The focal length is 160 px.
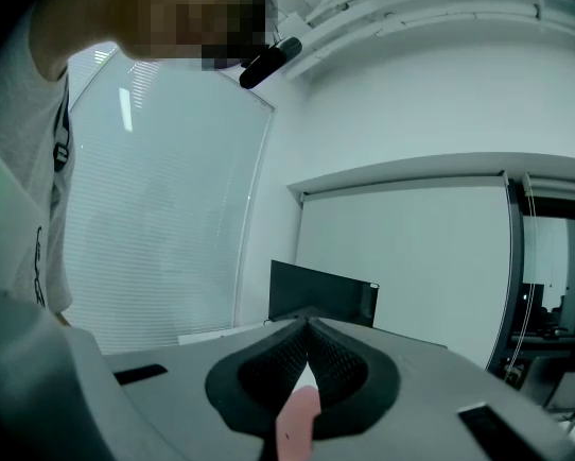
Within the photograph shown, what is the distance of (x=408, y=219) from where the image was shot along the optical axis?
71.0 centimetres

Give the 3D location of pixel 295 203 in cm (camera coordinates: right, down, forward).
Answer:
(6.6, -23.0, 134.7)

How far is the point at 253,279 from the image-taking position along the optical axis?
1102mm

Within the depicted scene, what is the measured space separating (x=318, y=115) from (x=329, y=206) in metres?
0.851

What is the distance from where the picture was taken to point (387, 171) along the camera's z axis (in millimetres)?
774

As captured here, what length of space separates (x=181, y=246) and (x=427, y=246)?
1.305 metres

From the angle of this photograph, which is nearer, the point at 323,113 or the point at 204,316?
the point at 204,316

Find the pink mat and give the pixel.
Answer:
(295, 431)

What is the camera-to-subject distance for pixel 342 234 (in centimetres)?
100.4

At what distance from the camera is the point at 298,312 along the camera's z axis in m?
0.728

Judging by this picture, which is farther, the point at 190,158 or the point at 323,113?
the point at 323,113

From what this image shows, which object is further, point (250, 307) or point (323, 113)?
point (323, 113)

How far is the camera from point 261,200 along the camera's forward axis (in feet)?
3.779

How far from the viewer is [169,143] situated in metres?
0.763

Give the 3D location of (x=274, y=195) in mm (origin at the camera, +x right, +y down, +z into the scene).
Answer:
(-103, -264, 1217)

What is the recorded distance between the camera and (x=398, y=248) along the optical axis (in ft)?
2.388

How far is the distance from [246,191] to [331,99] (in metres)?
1.104

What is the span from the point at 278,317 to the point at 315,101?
6.084 feet
